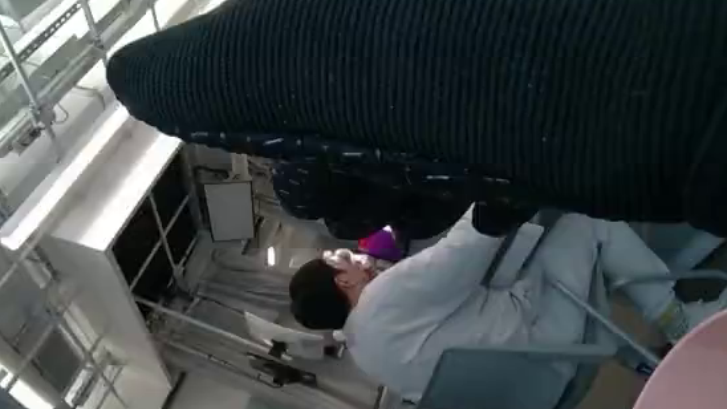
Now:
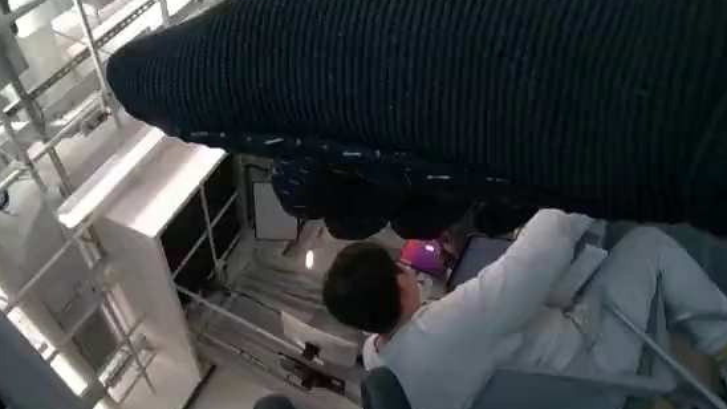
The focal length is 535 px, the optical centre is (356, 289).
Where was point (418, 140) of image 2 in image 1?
on the gripper
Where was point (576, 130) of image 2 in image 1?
on the gripper
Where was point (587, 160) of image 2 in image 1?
on the gripper
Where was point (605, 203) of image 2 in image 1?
on the gripper
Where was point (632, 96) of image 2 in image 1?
on the gripper
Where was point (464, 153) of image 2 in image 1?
on the gripper
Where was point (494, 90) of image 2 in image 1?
on the gripper
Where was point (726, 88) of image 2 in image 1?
on the gripper
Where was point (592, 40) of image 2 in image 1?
on the gripper
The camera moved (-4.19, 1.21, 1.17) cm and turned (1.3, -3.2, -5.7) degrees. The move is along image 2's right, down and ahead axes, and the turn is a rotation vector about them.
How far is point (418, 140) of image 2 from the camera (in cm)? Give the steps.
Same point in image 1: it moves with the camera, so can't triangulate
Depth ~ 7.3 cm
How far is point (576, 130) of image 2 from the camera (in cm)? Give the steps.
Same point in image 1: it moves with the camera, so can't triangulate
Depth ~ 6.6 cm
